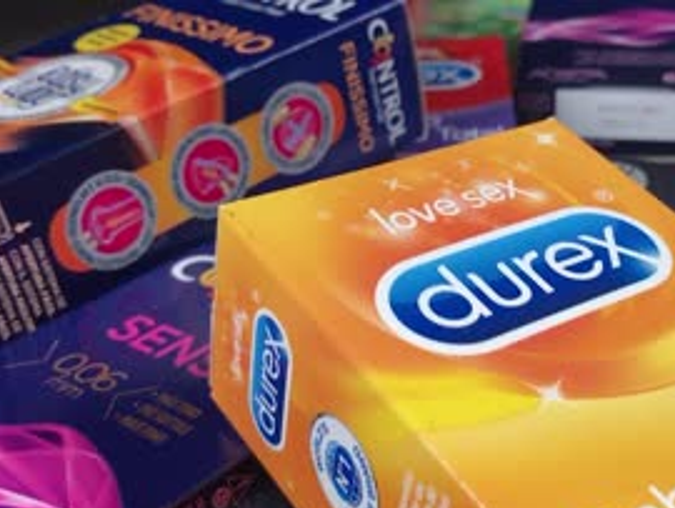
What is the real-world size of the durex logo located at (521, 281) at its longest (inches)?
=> 1.7in
